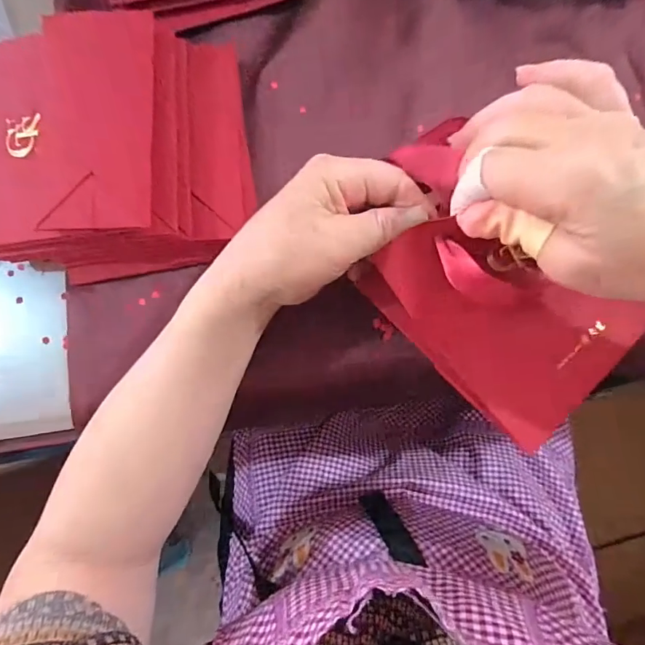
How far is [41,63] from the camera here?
0.969ft

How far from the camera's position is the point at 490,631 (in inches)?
8.49

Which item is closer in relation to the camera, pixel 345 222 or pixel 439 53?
pixel 345 222

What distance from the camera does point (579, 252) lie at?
186mm

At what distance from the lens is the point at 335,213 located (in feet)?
0.780

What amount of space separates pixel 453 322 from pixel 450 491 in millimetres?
283

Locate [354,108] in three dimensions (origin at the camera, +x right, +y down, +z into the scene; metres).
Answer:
(0.024, -0.152, 0.330)

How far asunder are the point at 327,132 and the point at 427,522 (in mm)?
336

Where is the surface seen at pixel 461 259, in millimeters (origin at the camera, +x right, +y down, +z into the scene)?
(73, -32, 233)

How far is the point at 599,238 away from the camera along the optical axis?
0.178 meters

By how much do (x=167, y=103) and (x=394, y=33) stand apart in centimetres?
17.2

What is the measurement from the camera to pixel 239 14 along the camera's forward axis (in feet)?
1.061

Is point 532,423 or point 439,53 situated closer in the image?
point 532,423

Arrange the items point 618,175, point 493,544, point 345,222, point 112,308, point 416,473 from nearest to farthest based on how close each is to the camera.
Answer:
point 618,175
point 345,222
point 112,308
point 493,544
point 416,473

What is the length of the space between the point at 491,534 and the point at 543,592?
2.22 inches

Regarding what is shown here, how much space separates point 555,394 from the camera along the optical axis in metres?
0.247

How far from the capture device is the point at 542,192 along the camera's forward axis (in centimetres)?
18.8

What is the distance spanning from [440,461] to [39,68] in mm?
480

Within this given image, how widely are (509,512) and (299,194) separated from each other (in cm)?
37.9

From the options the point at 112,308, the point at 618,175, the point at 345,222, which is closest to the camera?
the point at 618,175

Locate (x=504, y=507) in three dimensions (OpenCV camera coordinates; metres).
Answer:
(0.184, 0.188, 0.435)

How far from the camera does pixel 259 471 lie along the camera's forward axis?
0.481 m

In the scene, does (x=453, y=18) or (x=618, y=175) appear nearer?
(x=618, y=175)
